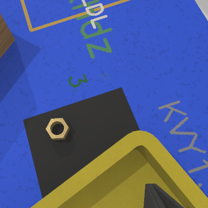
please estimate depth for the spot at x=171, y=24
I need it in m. Roughly 0.19m.
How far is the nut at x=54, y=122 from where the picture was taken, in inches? Roughly 6in.
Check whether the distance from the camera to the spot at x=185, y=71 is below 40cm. Yes.
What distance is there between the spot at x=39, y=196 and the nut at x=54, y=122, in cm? Roughly 5cm.
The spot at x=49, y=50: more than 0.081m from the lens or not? Yes.
